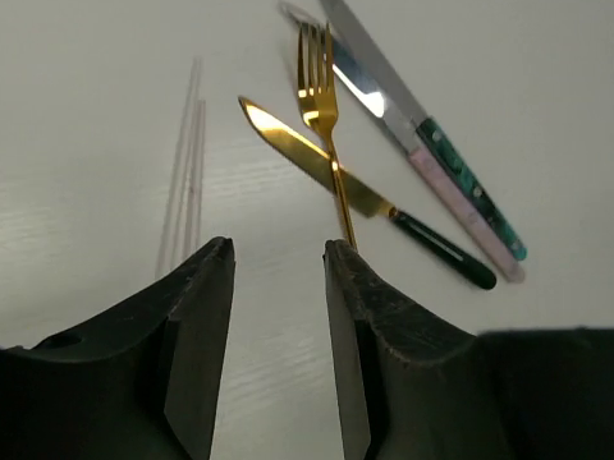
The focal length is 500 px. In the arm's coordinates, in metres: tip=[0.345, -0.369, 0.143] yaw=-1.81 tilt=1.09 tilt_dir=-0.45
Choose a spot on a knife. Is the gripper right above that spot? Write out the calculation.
Knife: pixel (311, 160)
Going straight down, the gripper lands at: (198, 259)
Gap right in the picture ≈ 0.062 m
Gap up in the picture ≈ 0.056 m
Picture right, in the arm's axes = (cos(yaw), sin(yaw)) = (cos(-1.81), sin(-1.81)) = (-0.237, -0.972)
Picture up, in the arm's axes = (-sin(yaw), cos(yaw)) = (0.972, -0.237)
Move = gap right · picture right + gap up · picture up = 0.062 · (-0.237, -0.972) + 0.056 · (0.972, -0.237) = (0.040, -0.074) m
Goal = tip + move = (0.345, -0.369) + (0.040, -0.074) = (0.385, -0.443) m
Distance to move = √(0.040² + (-0.074)²) = 0.084 m
Lined up (within 0.02 m)? 0.084 ≥ 0.02, so no
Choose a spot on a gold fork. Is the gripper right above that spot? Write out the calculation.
Gold fork: pixel (316, 90)
Going straight down, the gripper lands at: (198, 259)
Gap right in the picture ≈ 0.064 m
Gap up in the picture ≈ 0.098 m
Picture right, in the arm's axes = (cos(yaw), sin(yaw)) = (cos(-1.81), sin(-1.81)) = (-0.237, -0.972)
Picture up, in the arm's axes = (-sin(yaw), cos(yaw)) = (0.972, -0.237)
Move = gap right · picture right + gap up · picture up = 0.064 · (-0.237, -0.972) + 0.098 · (0.972, -0.237) = (0.080, -0.085) m
Goal = tip + move = (0.345, -0.369) + (0.080, -0.085) = (0.425, -0.454) m
Distance to move = √(0.080² + (-0.085)²) = 0.117 m
Lined up (within 0.02 m)? 0.117 ≥ 0.02, so no
